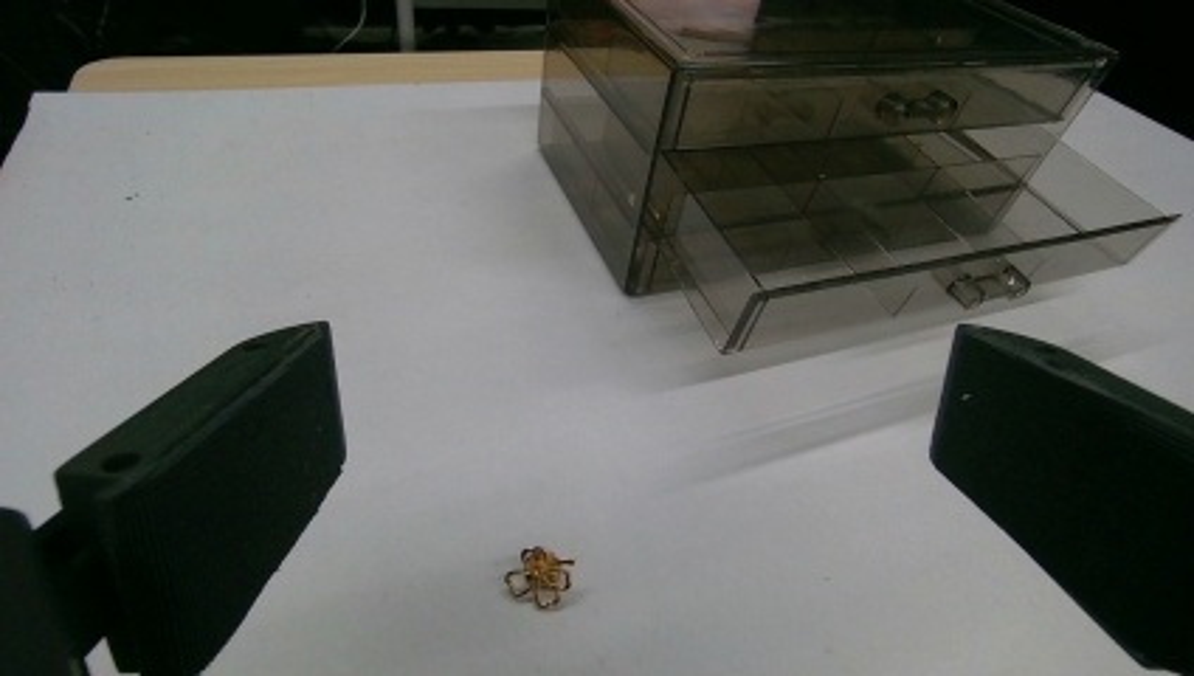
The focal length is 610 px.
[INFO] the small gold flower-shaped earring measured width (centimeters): 1.6
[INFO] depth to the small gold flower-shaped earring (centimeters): 18.0
